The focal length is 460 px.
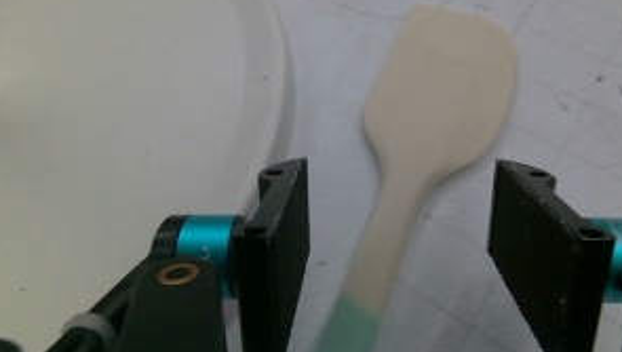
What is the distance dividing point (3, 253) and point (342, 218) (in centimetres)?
8.5

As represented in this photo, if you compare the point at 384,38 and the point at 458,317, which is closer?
the point at 458,317

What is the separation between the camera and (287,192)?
0.087 m

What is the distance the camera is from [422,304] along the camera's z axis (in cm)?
11.2

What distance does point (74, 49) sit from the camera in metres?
0.154

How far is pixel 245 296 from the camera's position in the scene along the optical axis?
7.4 cm

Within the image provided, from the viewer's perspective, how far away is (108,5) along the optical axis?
162mm

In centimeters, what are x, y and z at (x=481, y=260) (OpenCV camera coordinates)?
(4.5, 2.2, 11.6)

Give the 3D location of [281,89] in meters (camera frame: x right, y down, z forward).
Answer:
(-0.008, -0.026, 0.137)

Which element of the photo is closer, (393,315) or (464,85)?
(393,315)

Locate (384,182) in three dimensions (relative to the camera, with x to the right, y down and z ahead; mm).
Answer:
(22, 2, 130)

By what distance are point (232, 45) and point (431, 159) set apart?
0.234 ft

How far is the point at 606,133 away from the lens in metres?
0.129

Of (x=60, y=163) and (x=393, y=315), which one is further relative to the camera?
(x=60, y=163)

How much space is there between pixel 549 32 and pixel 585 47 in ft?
0.042

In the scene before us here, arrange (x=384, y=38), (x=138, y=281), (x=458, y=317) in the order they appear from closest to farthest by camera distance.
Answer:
1. (x=138, y=281)
2. (x=458, y=317)
3. (x=384, y=38)

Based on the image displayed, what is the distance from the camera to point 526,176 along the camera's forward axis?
8.6 centimetres

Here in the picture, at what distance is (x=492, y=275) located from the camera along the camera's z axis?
0.113m

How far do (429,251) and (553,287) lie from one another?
0.048 metres

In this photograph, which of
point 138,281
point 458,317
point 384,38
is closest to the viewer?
point 138,281

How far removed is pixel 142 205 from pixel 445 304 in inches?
3.21

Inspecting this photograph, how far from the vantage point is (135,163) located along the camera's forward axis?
129 mm

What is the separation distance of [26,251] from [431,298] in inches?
3.99
